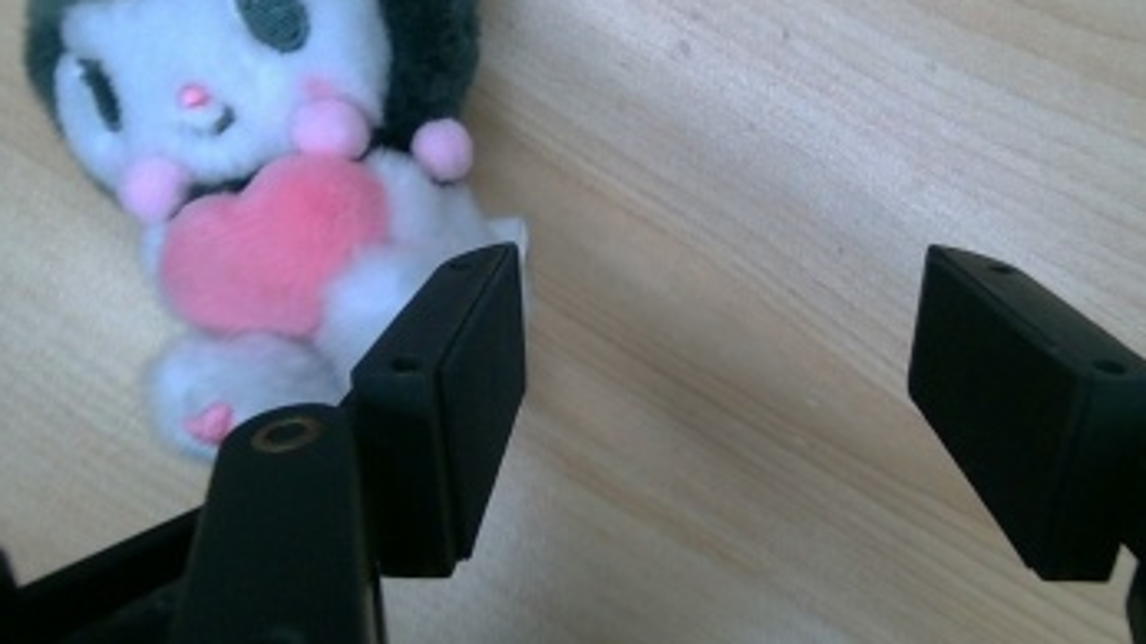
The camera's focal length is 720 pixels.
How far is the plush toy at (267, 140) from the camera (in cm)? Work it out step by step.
Physical span ≈ 5.7 cm
Edges: (92, 171), (459, 107)
Span in the image = √((459 − 92)² + (171 − 107)²) = 373 px
Distance from the camera = focal length × physical span / span in the image = 720 × 5.7 / 373 = 11.0 cm
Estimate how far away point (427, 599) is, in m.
0.141
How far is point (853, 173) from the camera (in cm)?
15.4
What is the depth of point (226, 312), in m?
0.097
